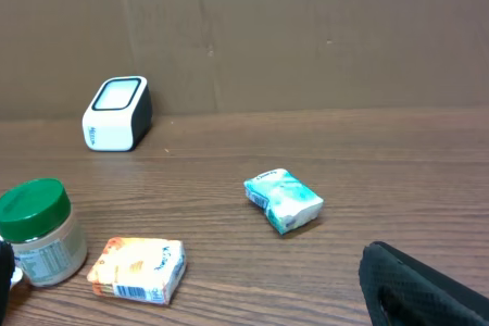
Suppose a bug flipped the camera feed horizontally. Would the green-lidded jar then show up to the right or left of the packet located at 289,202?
right
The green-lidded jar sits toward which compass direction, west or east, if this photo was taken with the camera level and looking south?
east
